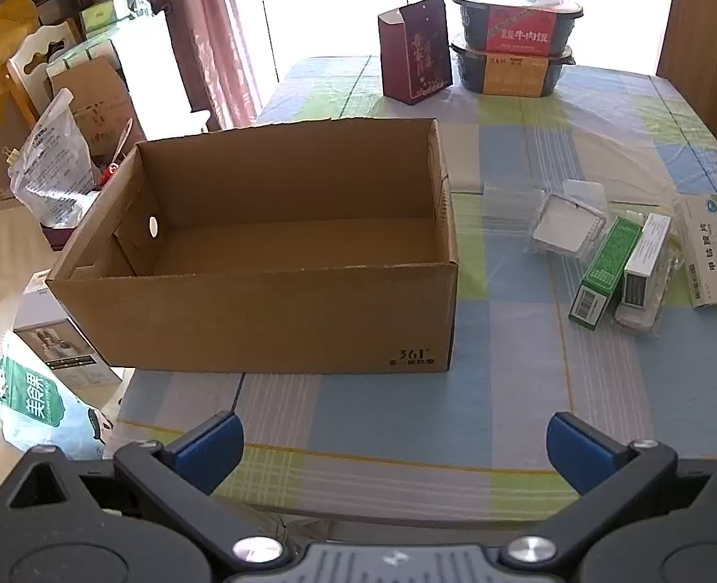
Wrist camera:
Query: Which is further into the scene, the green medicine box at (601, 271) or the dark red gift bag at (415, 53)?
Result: the dark red gift bag
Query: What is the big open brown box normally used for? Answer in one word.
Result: Storage
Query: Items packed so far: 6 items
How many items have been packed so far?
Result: 6 items
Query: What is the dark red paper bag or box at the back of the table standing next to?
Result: It is standing next to two stacked round containers with dark sides.
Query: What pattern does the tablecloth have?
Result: Plaid checks
